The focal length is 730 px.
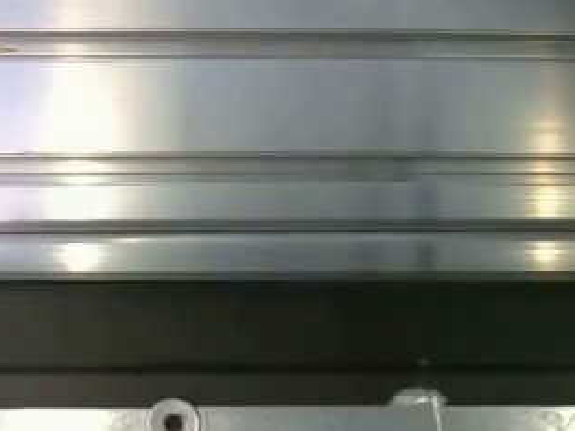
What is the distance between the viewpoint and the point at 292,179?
235 mm

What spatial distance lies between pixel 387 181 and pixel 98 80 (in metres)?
0.096

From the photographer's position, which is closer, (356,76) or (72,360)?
(72,360)

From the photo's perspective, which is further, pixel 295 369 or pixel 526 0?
pixel 526 0

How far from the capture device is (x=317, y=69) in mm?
239

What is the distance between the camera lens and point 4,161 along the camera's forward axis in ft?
0.752

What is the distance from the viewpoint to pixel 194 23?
236mm

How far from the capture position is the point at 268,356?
2.69 inches

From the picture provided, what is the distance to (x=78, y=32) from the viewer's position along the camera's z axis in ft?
0.762

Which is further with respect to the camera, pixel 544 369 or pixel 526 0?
pixel 526 0

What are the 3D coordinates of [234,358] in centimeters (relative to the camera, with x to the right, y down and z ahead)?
(-0.5, 1.4, 6.8)

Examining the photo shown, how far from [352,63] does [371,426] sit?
0.186 meters

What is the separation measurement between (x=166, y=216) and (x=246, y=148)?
3.3cm

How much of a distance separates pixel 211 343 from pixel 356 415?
0.051 feet

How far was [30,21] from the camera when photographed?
231mm

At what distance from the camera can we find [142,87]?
9.21 inches

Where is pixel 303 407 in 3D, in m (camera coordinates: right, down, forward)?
(0.001, 0.018, 0.068)

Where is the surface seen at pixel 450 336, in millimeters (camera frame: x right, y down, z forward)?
(16, 12, 69)

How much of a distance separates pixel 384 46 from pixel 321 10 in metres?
0.023

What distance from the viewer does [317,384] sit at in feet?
0.224

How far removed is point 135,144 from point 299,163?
0.052m
